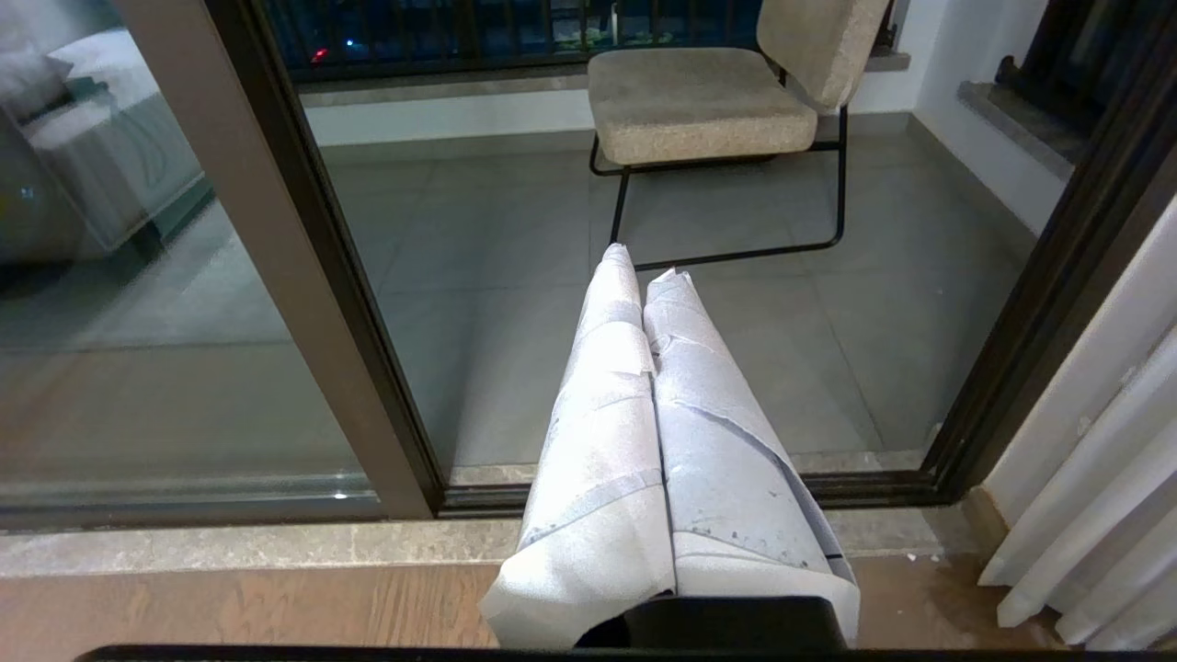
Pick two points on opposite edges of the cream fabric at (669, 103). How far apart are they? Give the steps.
Real size ~ 52.4 cm
Edge pixels: (592, 110), (791, 94)
Size in pixels = sqrt((791 - 592)**2 + (110 - 94)**2) = 200 px
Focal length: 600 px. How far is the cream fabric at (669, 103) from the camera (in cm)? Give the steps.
Distance = focal length * real size / size in pixels = 600 * 52.4 / 200 = 157.2 cm
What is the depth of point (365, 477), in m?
1.081
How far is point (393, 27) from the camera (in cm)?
209.0
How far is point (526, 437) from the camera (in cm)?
130.2
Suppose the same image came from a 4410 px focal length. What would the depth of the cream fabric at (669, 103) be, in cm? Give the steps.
Distance = focal length * real size / size in pixels = 4410 * 52.4 / 200 = 1155.4 cm
